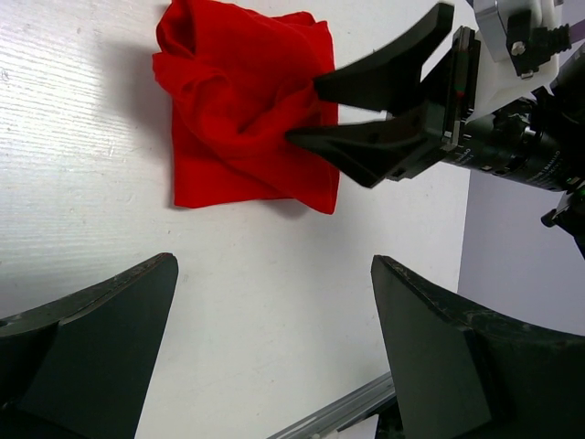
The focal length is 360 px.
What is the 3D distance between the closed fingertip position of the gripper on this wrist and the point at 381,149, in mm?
127

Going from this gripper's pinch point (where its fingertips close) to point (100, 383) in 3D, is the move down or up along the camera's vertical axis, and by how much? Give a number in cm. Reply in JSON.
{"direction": "down", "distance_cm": 2.5}

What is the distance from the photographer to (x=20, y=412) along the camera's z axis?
0.068 meters

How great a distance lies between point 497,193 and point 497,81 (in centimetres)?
69.7

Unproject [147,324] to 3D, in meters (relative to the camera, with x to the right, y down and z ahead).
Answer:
(-0.047, 0.035, 0.122)

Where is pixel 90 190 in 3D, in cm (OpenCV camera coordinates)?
(-14.1, -2.3, 25.9)

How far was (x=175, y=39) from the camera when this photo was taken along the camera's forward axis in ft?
0.726

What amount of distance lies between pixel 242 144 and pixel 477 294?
751 millimetres

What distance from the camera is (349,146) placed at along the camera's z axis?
10.11 inches

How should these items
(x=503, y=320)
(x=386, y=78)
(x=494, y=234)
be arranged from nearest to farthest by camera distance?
(x=503, y=320)
(x=386, y=78)
(x=494, y=234)

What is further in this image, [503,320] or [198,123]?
[198,123]

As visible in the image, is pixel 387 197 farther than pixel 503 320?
Yes

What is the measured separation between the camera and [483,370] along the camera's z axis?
0.214 feet

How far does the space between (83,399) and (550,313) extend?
87.4 cm

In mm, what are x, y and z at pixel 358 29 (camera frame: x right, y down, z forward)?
(92, -243, 448)

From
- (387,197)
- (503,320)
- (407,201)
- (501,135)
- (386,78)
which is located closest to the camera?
(503,320)

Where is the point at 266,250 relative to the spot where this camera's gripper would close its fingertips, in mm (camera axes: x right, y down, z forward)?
(-15, 12, 232)

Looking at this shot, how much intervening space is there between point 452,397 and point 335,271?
391mm

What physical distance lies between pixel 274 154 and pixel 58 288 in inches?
7.44

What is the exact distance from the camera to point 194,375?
336 millimetres

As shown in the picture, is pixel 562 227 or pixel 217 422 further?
pixel 217 422

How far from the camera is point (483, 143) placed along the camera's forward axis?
9.18 inches

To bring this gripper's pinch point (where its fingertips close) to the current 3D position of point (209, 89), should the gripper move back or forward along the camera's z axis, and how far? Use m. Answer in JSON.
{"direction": "forward", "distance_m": 0.084}

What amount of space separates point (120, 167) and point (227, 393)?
0.806 ft

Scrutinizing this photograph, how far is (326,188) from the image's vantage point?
1.123ft

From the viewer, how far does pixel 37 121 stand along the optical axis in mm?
232

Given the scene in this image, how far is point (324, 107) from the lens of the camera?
11.81 inches
